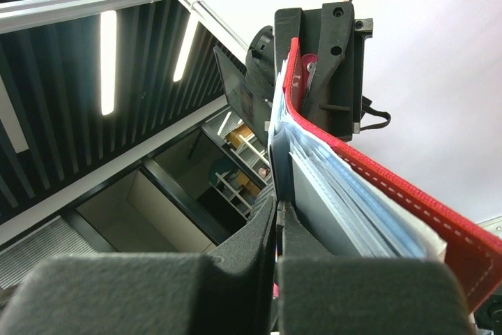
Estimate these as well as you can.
depth from camera for the red cover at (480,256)
(in inches) 3.6 inches.
Find the left/right offset of the red cover relative to the tips of the gripper. (in inches) Right by 2.5 inches.
